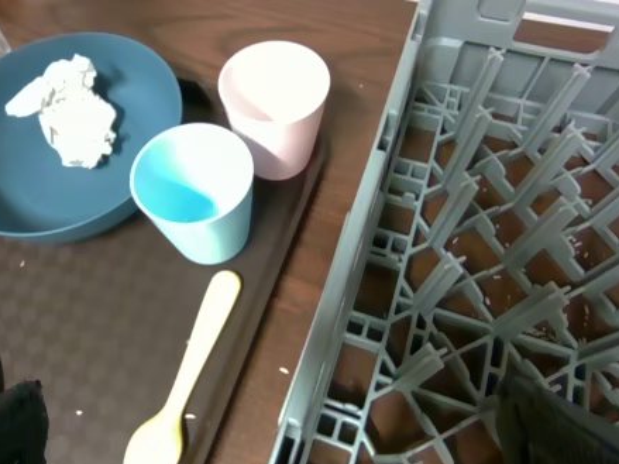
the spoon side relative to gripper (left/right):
left
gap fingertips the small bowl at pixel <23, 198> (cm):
35.8
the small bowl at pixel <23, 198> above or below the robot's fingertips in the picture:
above
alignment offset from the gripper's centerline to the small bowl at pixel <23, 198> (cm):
left by 20.2, down by 4.6
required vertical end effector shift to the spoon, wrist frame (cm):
down by 16.1
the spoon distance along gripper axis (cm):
14.2
